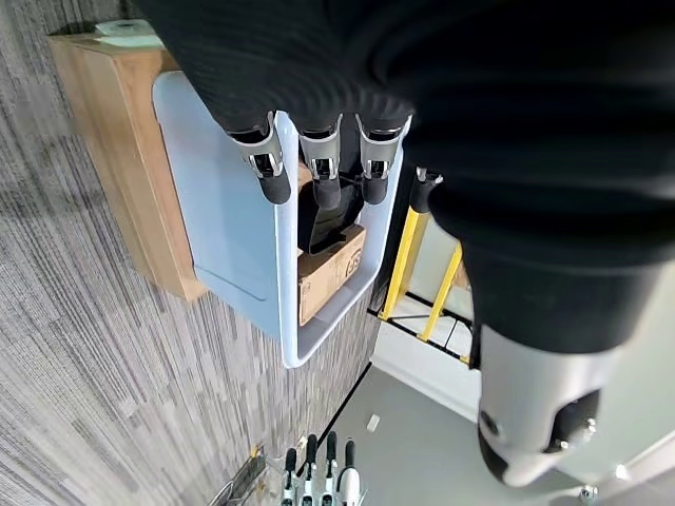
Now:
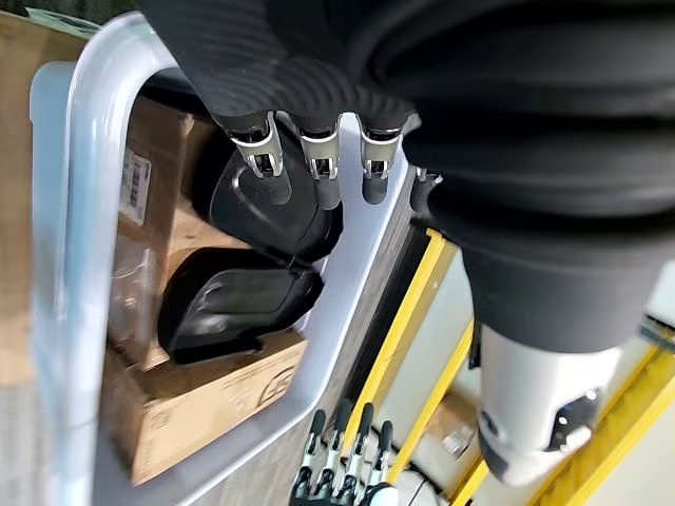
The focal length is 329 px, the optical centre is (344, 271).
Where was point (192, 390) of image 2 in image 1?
[316, 270]
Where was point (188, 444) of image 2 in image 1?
[318, 304]
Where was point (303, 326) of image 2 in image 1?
[358, 221]
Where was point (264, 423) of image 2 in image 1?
[352, 286]
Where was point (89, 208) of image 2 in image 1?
[289, 173]
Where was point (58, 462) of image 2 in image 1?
[285, 309]
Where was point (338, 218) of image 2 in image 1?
hidden
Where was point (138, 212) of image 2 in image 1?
hidden
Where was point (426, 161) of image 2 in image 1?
on the gripper
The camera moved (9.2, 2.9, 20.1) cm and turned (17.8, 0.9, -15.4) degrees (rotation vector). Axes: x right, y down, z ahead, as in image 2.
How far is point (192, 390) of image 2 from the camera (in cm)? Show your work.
In image 1: (316, 270)
Lens distortion: small
Corrected for the turn = (316, 270) rotated by (-17.8, -0.9, 15.4) degrees = (297, 366)
Parallax in x = 297 - 192 = 105 px
Pixels from centre = 297 - 344 = -47 px
Depth = (focal length * move right - pixels from centre * move ahead) / parallax = (329 * 9.2 - (-47) * 20.1) / 105 = (3026.8 - (-944.7)) / 105 = 3971.5 / 105 = 37.8 cm
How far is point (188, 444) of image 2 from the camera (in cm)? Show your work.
In image 1: (318, 304)
Lens distortion: small
Corrected for the turn = (318, 304) rotated by (-17.8, -0.9, 15.4) degrees = (288, 403)
Parallax in x = 288 - 188 = 100 px
Pixels from centre = 288 - 344 = -56 px
Depth = (focal length * move right - pixels from centre * move ahead) / parallax = (329 * 9.2 - (-56) * 20.1) / 100 = (3026.8 - (-1125.6)) / 100 = 4152.4 / 100 = 41.5 cm
